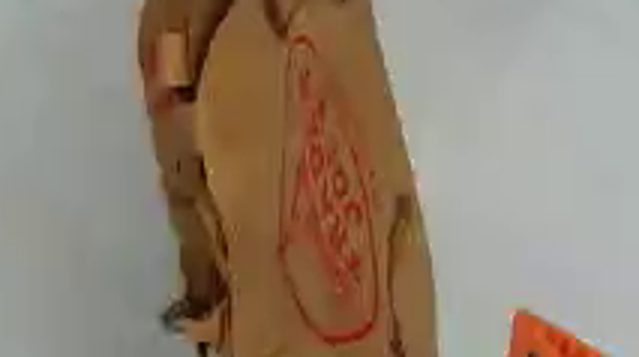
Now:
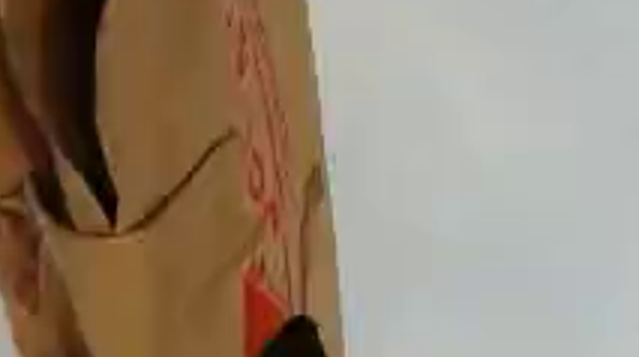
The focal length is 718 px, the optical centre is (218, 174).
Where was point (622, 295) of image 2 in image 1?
[635, 329]
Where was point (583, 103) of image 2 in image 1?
[540, 165]
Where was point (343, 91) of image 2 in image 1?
hidden
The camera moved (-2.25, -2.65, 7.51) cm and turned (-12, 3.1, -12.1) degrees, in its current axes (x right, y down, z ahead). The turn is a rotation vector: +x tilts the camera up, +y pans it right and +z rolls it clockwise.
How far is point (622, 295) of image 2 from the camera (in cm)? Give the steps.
Match in image 1: (635, 329)
Lens distortion: small
With the camera's turn undone = (635, 329) rotated by (12, -3.1, 12.1) degrees = (548, 250)
Parallax in x = 548 − 622 = -74 px
Pixels from centre = 548 − 218 = 330 px
Depth = (focal length × move right − pixels from centre × move ahead) / parallax = (718 × (-2.25) − 330 × 7.51) / (-74) = (-1615.5 − 2478.3) / (-74) = -4093.8 / (-74) = 55.3 cm
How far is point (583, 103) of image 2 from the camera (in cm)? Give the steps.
Match in image 1: (540, 165)
Lens distortion: small
With the camera's turn undone = (540, 165) rotated by (12, -3.1, 12.1) degrees = (509, 79)
Parallax in x = 509 − 583 = -74 px
Pixels from centre = 509 − 218 = 291 px
Depth = (focal length × move right − pixels from centre × move ahead) / parallax = (718 × (-2.25) − 291 × 7.51) / (-74) = (-1615.5 − 2185.41) / (-74) = -3800.91 / (-74) = 51.4 cm
